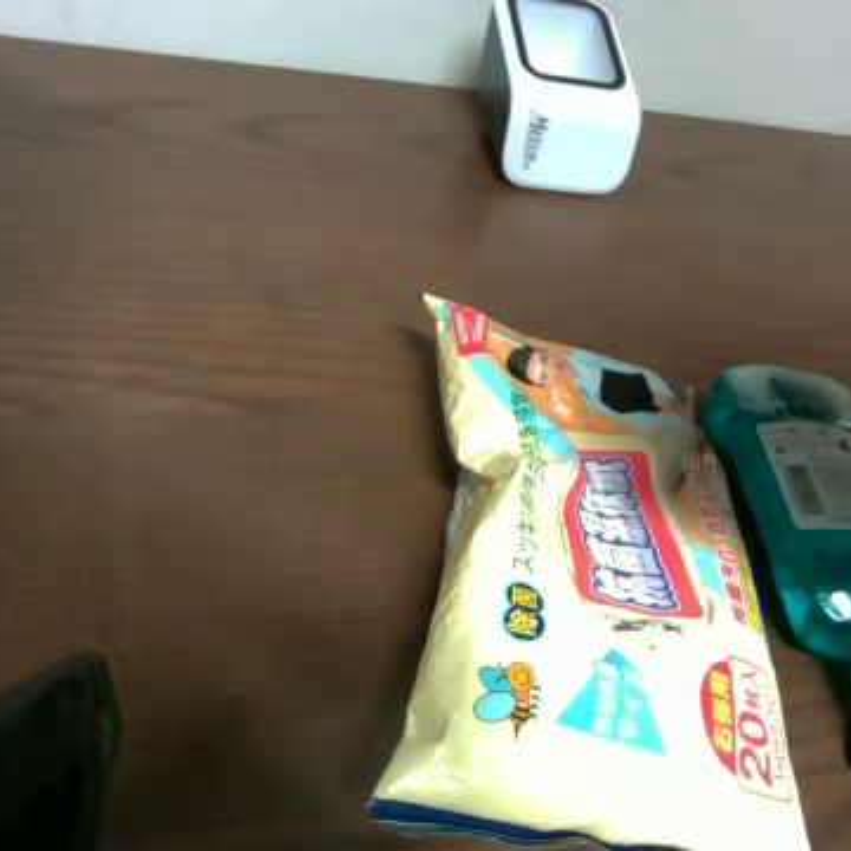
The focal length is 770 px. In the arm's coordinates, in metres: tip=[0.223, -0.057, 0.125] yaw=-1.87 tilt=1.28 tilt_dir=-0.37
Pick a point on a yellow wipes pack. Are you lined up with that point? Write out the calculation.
Yellow wipes pack: pixel (603, 618)
Where the gripper would land, going straight down: below the image
Gap right in the image ≈ 0.059 m
Gap up in the image ≈ 0.075 m
Image right, in the arm's axes = (cos(yaw), sin(yaw)) = (cos(-1.87), sin(-1.87)) = (-0.295, -0.956)
Image up, in the arm's axes = (-sin(yaw), cos(yaw)) = (0.956, -0.295)
Move = gap right × image right + gap up × image up = 0.059 × (-0.295, -0.956) + 0.075 × (0.956, -0.295) = (0.054, -0.079) m
New position = tip + move = (0.223, -0.057) + (0.054, -0.079) = (0.277, -0.136) m
Distance to move = √(0.054² + (-0.079)²) = 0.096 m
Lined up (within 0.02 m)? 0.096 ≥ 0.02, so no
